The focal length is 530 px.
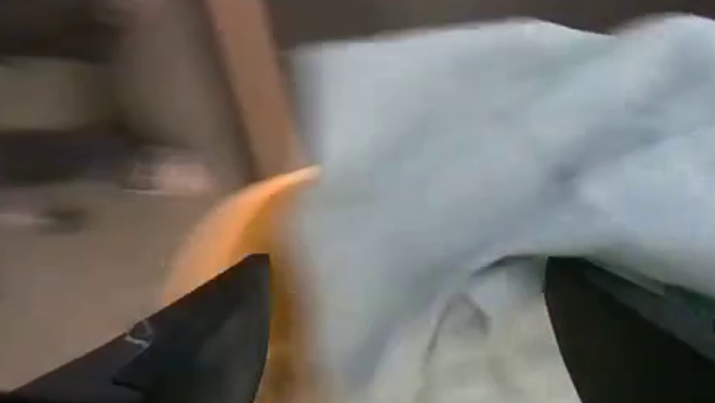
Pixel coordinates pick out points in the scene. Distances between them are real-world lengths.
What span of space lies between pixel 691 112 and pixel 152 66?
24.3cm

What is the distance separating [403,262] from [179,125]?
0.19 metres

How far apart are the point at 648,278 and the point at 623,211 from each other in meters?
0.01

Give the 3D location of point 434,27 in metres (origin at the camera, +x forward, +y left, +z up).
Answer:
(0.244, -0.036, 0.080)

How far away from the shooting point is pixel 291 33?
0.840ft

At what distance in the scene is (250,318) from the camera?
9.1cm

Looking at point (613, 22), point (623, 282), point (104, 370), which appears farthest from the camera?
point (613, 22)

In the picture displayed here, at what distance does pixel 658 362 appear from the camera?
72 mm

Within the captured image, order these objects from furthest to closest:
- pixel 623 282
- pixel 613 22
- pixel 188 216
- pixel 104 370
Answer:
pixel 188 216, pixel 613 22, pixel 623 282, pixel 104 370

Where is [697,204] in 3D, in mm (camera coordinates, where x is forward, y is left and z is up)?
(96, -62, -1)

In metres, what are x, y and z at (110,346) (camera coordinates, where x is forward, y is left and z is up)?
(0.070, 0.032, -0.019)

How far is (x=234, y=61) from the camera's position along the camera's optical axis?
26.3 centimetres

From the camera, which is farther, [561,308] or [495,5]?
[495,5]

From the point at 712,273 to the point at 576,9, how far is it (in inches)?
6.77

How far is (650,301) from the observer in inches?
3.19

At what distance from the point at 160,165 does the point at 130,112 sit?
0.101ft

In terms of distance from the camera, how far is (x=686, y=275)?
0.10 metres

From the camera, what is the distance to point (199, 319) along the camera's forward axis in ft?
0.25

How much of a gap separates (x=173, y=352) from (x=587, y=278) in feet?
0.22

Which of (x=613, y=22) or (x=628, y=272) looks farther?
(x=613, y=22)

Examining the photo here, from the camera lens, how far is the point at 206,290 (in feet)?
0.28

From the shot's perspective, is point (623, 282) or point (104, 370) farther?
point (623, 282)

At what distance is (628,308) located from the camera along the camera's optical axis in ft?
0.26
